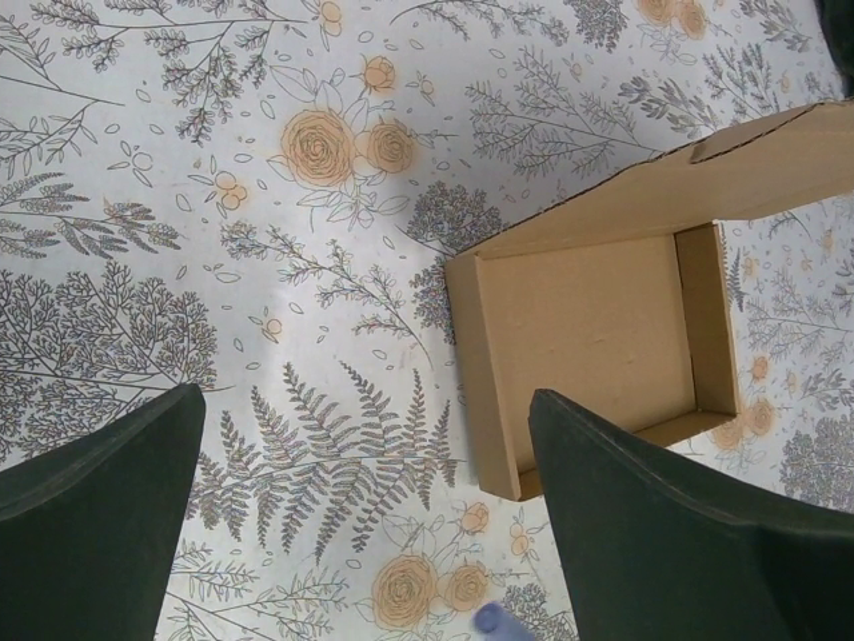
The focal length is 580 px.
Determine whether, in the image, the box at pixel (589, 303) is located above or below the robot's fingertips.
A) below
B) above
B
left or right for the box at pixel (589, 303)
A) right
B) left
A
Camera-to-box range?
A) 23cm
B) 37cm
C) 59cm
B
